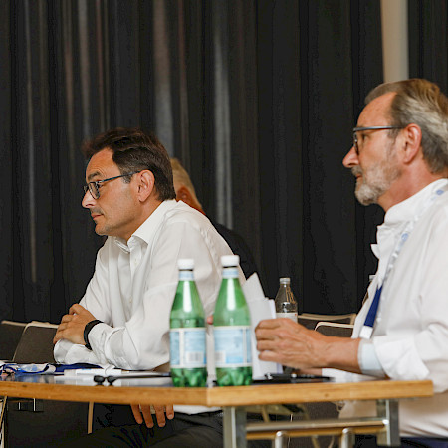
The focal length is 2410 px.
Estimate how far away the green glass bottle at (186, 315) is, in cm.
435.5
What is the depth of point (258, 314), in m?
4.469
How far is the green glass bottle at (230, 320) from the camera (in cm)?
430.6
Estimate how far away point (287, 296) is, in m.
5.684
